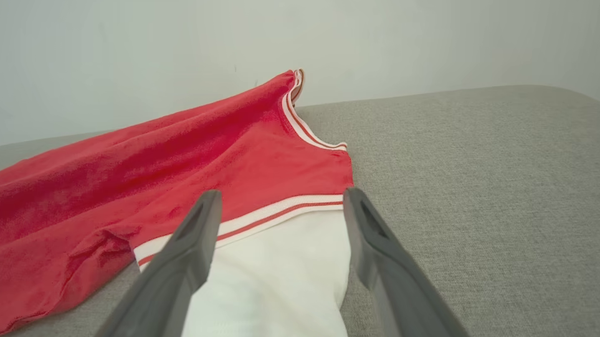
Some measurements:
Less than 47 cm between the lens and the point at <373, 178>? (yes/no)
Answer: yes
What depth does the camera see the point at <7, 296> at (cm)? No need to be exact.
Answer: Looks like 19 cm.
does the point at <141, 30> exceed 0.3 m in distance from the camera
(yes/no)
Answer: yes
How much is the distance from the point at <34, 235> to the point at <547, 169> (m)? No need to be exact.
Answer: roughly 0.41 m
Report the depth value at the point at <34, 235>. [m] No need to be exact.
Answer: Approximately 0.22 m.
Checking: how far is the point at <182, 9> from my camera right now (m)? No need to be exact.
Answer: 0.55 m or so.
